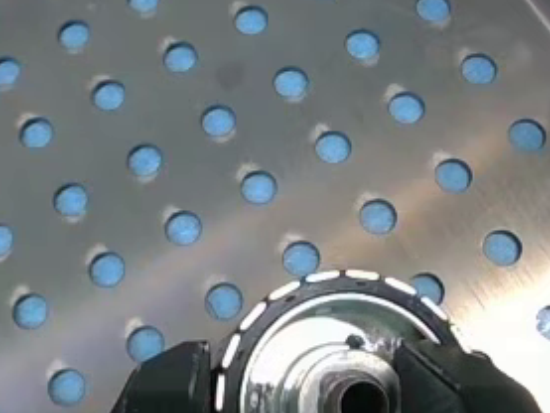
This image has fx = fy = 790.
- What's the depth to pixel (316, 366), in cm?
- approximately 9.6 cm
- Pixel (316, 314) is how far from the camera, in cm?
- approximately 10.1 cm
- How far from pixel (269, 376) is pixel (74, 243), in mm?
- approximately 72 mm
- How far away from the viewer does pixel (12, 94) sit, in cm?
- approximately 16.6 cm
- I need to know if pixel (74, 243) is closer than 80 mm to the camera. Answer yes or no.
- no
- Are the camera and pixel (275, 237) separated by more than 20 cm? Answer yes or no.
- no
